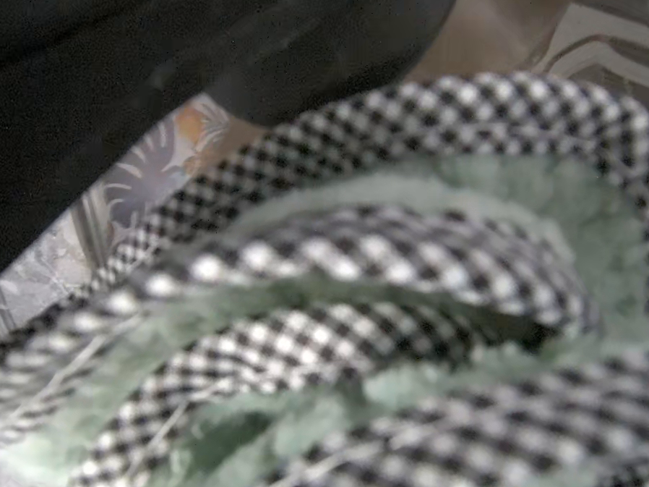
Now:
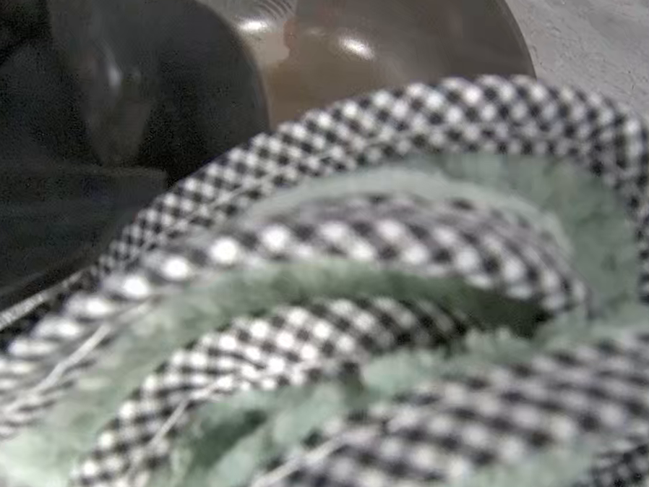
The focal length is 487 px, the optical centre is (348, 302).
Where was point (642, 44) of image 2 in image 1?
out of view
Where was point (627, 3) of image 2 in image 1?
out of view
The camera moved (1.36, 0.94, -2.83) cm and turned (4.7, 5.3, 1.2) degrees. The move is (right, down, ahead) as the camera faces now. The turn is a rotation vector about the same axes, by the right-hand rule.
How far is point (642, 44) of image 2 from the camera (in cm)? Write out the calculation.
Match in image 1: out of view, so can't triangulate
Depth by eye ~ 35.5 cm
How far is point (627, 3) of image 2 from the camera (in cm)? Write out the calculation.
Match in image 1: out of view, so can't triangulate
Depth by eye ~ 35.9 cm
